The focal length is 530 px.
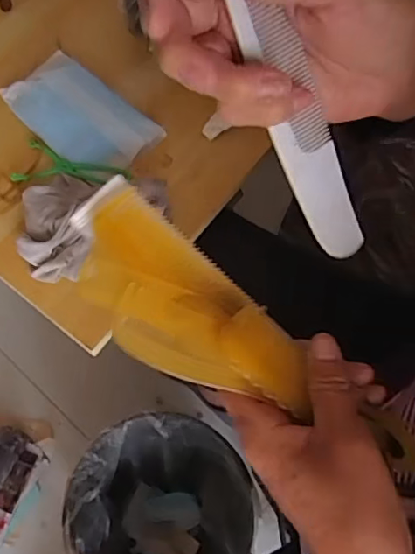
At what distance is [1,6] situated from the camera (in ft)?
2.263

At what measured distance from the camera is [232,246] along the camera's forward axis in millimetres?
672

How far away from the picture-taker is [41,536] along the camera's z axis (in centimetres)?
91.5

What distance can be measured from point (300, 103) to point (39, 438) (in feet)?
2.959

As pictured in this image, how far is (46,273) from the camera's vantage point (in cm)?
50.6

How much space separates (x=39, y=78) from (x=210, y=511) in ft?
2.065

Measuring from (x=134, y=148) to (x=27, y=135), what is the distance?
13.7cm

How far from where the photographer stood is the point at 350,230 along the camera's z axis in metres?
0.280

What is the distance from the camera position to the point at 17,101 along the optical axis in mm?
608

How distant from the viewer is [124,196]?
1.012 ft

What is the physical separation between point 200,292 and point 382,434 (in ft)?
0.429

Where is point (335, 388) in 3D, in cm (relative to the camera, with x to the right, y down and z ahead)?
(6.4, 5.6, 28.9)

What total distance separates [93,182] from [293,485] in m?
0.393

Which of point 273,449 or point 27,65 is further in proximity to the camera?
point 27,65

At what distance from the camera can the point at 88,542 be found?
0.682 meters

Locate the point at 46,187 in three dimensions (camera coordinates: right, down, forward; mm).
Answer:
(-174, -98, 543)

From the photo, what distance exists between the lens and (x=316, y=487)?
26.6 cm

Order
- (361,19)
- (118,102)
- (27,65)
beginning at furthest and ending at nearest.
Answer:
(27,65), (118,102), (361,19)

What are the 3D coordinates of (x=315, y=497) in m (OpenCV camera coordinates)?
(0.049, 0.102, 0.265)

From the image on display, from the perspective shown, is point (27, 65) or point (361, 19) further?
point (27, 65)

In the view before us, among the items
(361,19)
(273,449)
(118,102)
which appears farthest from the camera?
(118,102)

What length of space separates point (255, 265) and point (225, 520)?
34.4 cm
